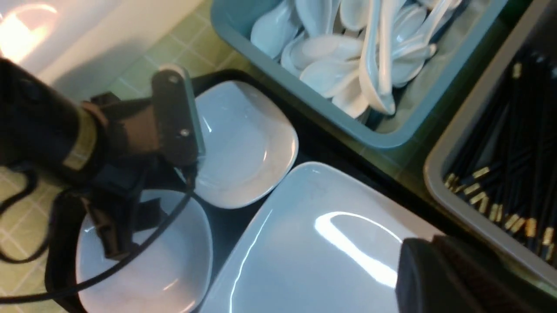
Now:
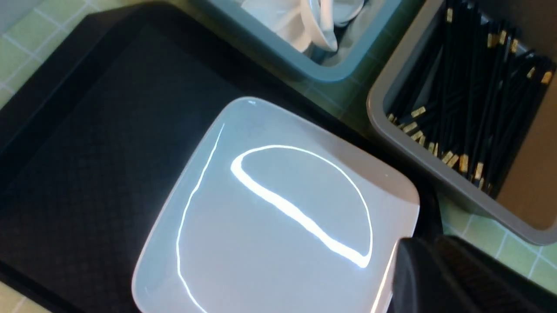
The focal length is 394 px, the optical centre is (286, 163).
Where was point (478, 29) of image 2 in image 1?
[549, 83]
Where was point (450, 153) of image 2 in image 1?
[515, 216]
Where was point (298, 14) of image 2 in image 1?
[356, 77]
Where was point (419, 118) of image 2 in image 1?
[481, 179]
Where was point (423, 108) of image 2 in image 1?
[486, 169]
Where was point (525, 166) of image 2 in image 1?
out of view
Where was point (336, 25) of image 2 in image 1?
[394, 87]
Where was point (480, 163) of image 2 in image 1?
[549, 228]
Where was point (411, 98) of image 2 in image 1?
[474, 156]
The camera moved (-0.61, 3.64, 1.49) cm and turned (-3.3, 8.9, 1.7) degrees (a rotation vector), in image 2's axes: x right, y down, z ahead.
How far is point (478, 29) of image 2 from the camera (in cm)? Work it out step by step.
Same point in image 1: (549, 83)
Lens distortion: small
With the camera's turn undone = (549, 83) rotated by (3.3, -8.9, -1.7) degrees = (468, 60)
Shift in y = 60 - 29 = 31 px
Pixels from centre = 60 - 163 = -103 px
Depth = (focal length * move down - pixels from centre * move ahead) / shift = (394 * 3.64 - (-103) * 1.49) / 31 = (1434.16 - (-153.47)) / 31 = 1587.63 / 31 = 51.2 cm
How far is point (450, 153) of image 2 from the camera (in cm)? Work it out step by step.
Same point in image 1: (515, 216)
Lens distortion: small
With the camera's turn undone = (515, 216) rotated by (3.3, -8.9, -1.7) degrees = (439, 185)
Shift in y = 185 - 153 = 32 px
Pixels from centre = 185 - 163 = 22 px
Depth = (focal length * move down - pixels from centre * move ahead) / shift = (394 * 3.64 - 22 * 1.49) / 32 = (1434.16 - 32.78) / 32 = 1401.38 / 32 = 43.8 cm
